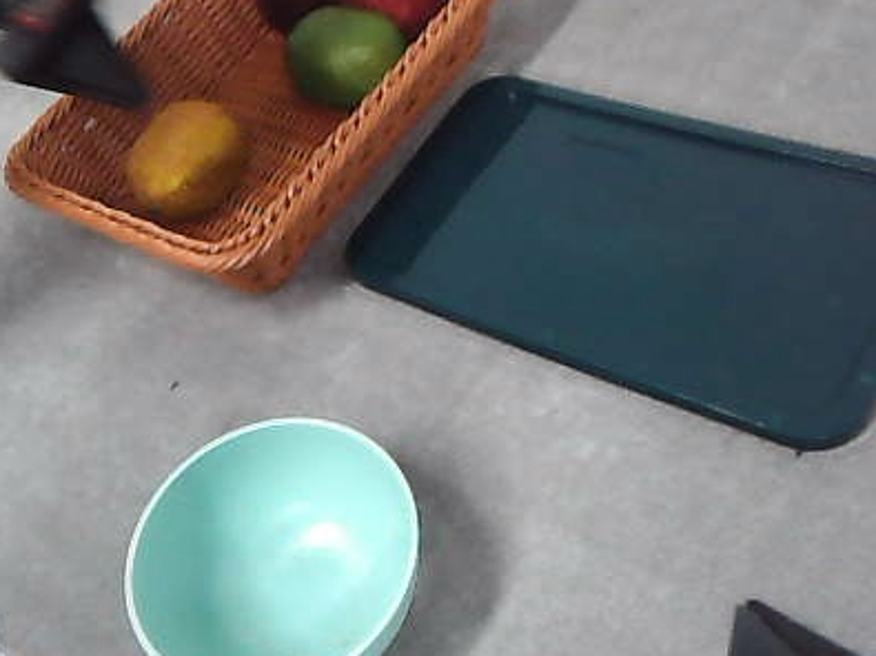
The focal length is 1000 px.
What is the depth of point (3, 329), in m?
0.575
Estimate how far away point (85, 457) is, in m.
0.509
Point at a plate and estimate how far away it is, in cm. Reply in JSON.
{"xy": [661, 255], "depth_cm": 48.7}
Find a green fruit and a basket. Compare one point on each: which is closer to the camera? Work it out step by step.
Green fruit: pixel (347, 54), depth ~ 55.2 cm
Basket: pixel (282, 233), depth ~ 48.6 cm
Comparison: 48.6 < 55.2
Closer: basket
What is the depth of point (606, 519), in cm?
42.3
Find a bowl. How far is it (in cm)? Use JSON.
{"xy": [273, 561], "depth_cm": 44.0}
